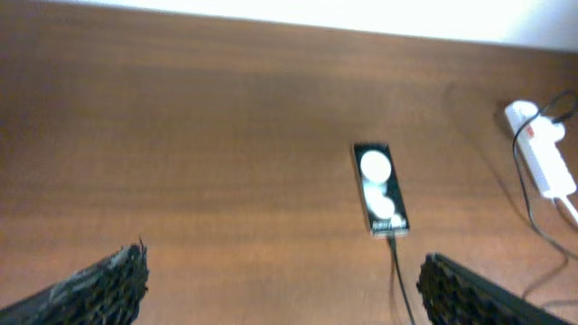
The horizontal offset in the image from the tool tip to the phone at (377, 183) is 0.153 m to the right.
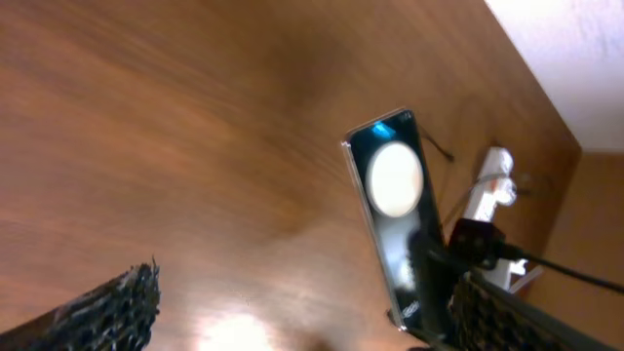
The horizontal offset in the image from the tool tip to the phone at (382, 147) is 0.051 m to the right.
